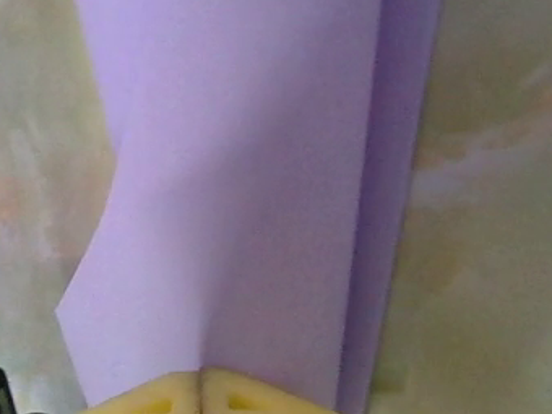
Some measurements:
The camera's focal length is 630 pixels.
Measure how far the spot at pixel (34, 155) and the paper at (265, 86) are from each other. 9.7 centimetres.
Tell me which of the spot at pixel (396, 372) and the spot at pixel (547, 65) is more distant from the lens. The spot at pixel (396, 372).
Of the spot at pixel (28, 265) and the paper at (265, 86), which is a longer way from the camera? The spot at pixel (28, 265).
